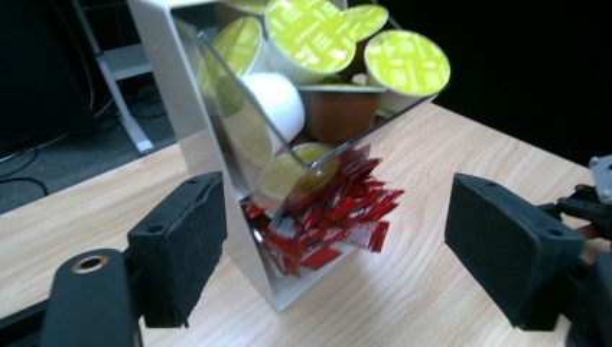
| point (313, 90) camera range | 16 cm |
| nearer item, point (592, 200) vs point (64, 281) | Point (64, 281) |
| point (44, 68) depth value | 125 cm |
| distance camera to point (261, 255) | 27 cm |
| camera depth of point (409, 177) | 44 cm |
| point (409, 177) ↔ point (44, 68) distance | 151 cm |
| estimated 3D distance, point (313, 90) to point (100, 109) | 190 cm |
